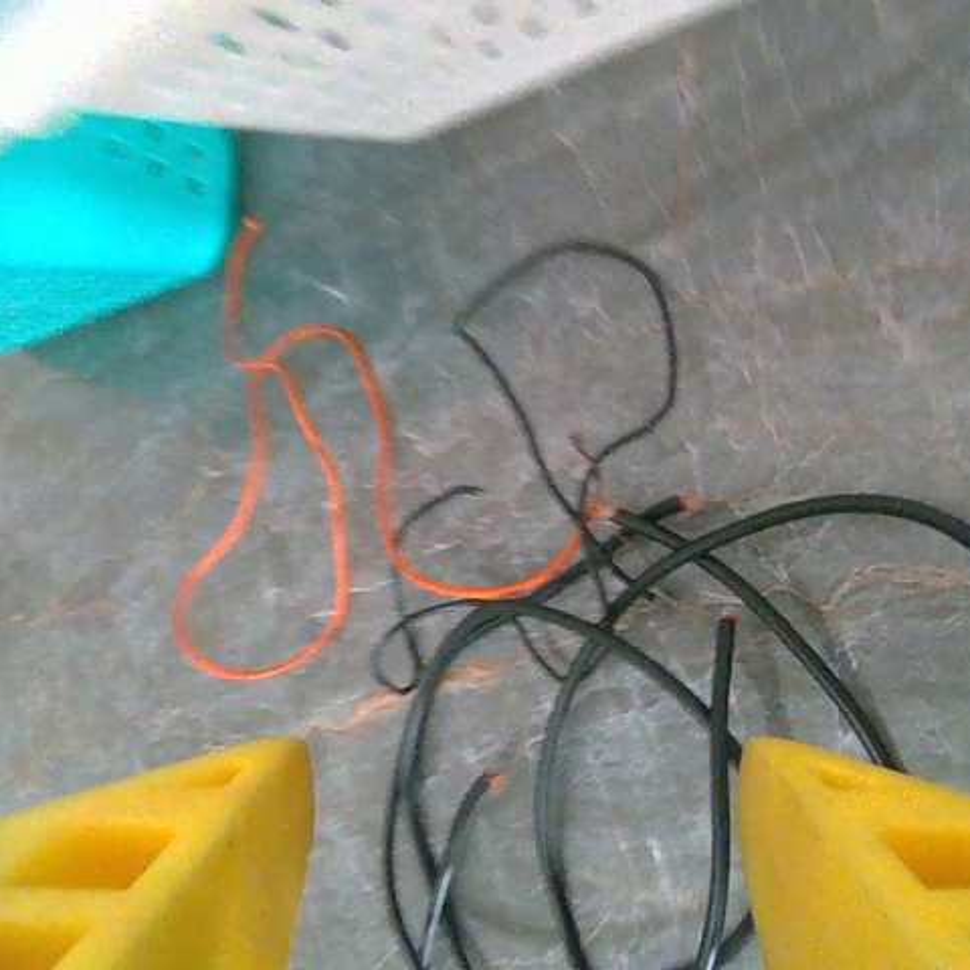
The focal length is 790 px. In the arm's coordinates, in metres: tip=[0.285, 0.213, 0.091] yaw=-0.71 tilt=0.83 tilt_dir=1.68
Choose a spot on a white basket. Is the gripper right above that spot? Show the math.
White basket: pixel (356, 69)
Going straight down, the gripper lands at: (764, 686)
Error right in the picture ≈ -0.052 m
Error up in the picture ≈ 0.114 m
Picture right, in the arm's axes = (cos(yaw), sin(yaw)) = (cos(-0.71), sin(-0.71)) = (0.758, -0.652)
Picture up, in the arm's axes = (-sin(yaw), cos(yaw)) = (0.652, 0.758)
Move = error right × picture right + error up × picture up = -0.052 × (0.758, -0.652) + 0.114 × (0.652, 0.758) = (0.035, 0.120) m
New position = tip + move = (0.285, 0.213) + (0.035, 0.120) = (0.320, 0.333) m
Distance to move = √(0.035² + 0.120²) = 0.125 m
Lined up (within 0.02 m)? 0.125 ≥ 0.02, so no
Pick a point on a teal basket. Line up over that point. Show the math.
Teal basket: pixel (100, 217)
Going straight down, the gripper lands at: (764, 686)
Error right in the picture ≈ -0.157 m
Error up in the picture ≈ 0.114 m
Picture right, in the arm's axes = (cos(yaw), sin(yaw)) = (cos(-0.71), sin(-0.71)) = (0.758, -0.652)
Picture up, in the arm's axes = (-sin(yaw), cos(yaw)) = (0.652, 0.758)
Move = error right × picture right + error up × picture up = -0.157 × (0.758, -0.652) + 0.114 × (0.652, 0.758) = (-0.045, 0.189) m
New position = tip + move = (0.285, 0.213) + (-0.045, 0.189) = (0.240, 0.402) m
Distance to move = √((-0.045)² + 0.189²) = 0.194 m
Lined up to begin with (within 0.02 m)? 0.194 ≥ 0.02, so no
